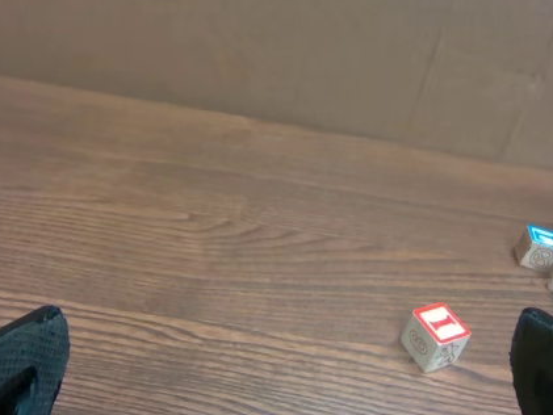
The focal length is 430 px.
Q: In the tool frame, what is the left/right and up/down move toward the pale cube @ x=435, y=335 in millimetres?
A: right: 100, down: 142
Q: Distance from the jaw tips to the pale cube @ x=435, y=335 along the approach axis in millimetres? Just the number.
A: 135
